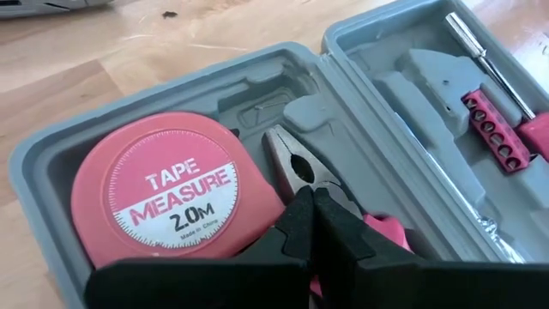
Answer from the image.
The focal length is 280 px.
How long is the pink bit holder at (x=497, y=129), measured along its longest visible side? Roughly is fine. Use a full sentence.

The true length of the pink bit holder at (x=497, y=129), not its pixel size, is 2 inches.

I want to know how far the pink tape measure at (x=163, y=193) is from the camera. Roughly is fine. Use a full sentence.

The pink tape measure at (x=163, y=193) is at a depth of 3 inches.

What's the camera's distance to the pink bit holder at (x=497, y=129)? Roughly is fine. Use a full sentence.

Looking through the camera, the pink bit holder at (x=497, y=129) is about 6 inches away.

